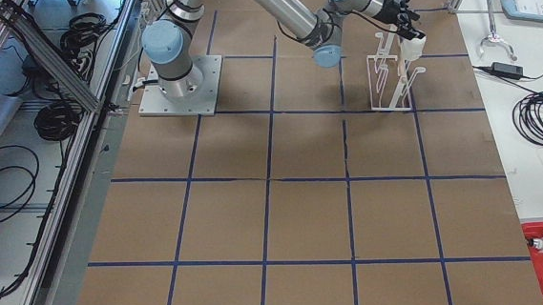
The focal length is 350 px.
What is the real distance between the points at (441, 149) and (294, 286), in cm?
60.4
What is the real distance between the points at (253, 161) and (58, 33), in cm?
196.1
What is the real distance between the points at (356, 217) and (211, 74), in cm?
69.6
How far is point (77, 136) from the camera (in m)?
1.881
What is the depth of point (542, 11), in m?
1.462
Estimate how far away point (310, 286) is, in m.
0.915
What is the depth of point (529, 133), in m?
1.214
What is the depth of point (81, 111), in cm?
194.5
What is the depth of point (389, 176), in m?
1.061
